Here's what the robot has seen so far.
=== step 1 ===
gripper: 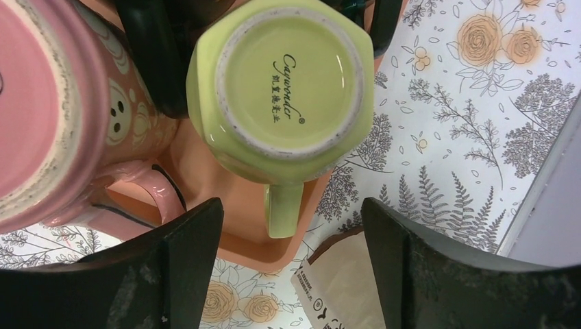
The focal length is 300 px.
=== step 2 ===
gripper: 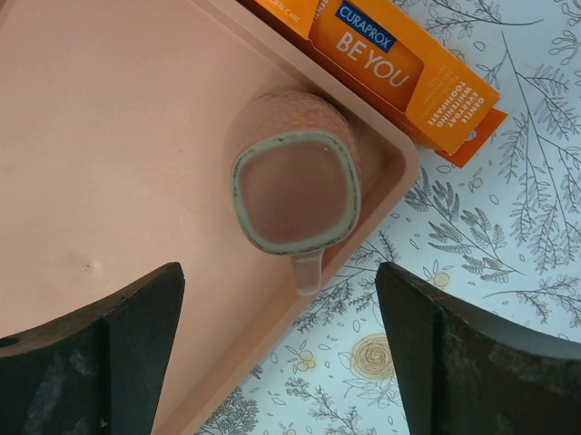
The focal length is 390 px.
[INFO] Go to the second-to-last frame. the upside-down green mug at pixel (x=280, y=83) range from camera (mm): 94
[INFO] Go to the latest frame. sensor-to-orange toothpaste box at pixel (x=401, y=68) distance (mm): 198
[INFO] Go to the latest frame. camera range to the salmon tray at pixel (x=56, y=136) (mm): 213
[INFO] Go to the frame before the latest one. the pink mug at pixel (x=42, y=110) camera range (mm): 83
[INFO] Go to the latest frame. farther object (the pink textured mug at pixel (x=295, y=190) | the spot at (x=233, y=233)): spot at (x=233, y=233)
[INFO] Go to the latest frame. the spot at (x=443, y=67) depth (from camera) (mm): 193
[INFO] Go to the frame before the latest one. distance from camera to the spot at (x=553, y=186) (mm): 277
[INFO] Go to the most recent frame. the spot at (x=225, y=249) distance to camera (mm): 236
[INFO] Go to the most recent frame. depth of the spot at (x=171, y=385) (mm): 260
